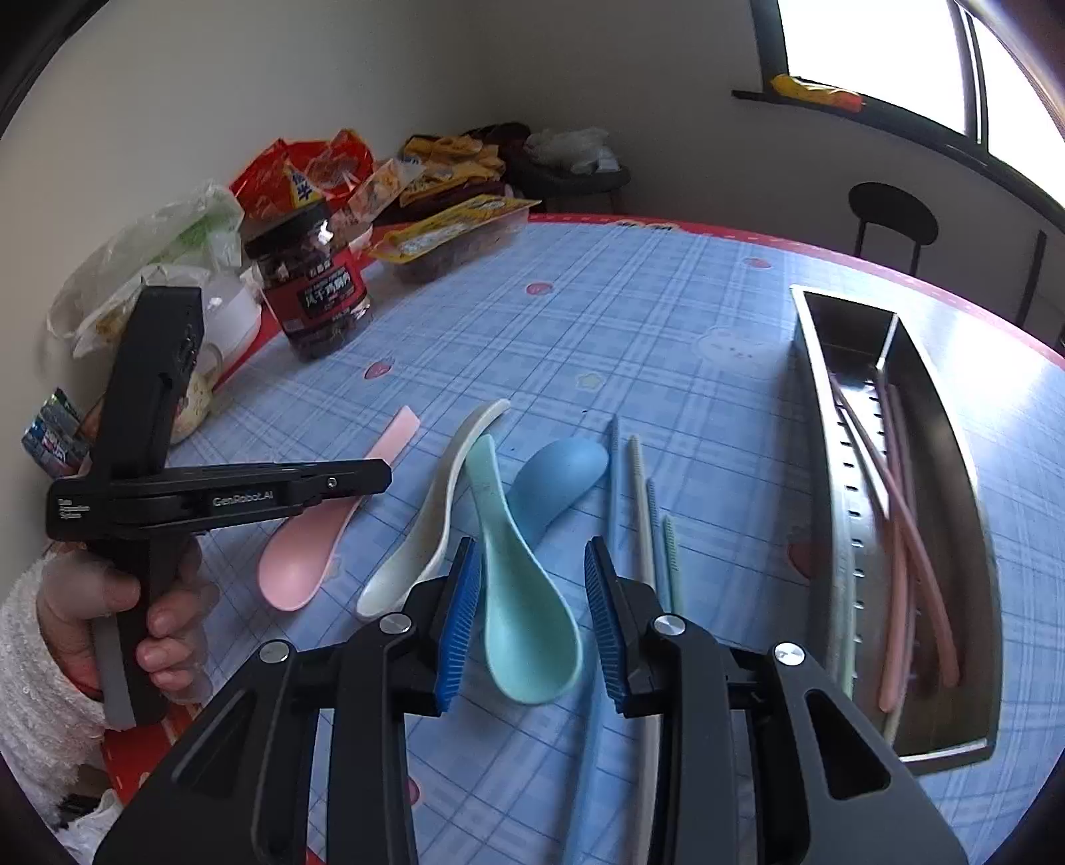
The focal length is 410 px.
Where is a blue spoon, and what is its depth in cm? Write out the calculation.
Pixel: (560, 478)
Endpoints: (528, 459), (574, 504)
Apparent size = sqrt((574 - 528)^2 + (504 - 459)^2) = 64 px
Physical size ≈ 3.2 cm
Depth = focal length * physical size / apparent size = 410 * 3.2 / 64 = 20.5 cm
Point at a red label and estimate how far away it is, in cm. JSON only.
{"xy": [313, 294], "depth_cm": 31.7}
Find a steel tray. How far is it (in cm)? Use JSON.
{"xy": [813, 426], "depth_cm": 18.2}
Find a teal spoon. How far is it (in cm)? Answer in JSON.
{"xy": [526, 633], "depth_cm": 14.4}
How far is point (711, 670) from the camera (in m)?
0.065
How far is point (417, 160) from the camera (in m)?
0.816
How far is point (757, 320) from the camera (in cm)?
27.4
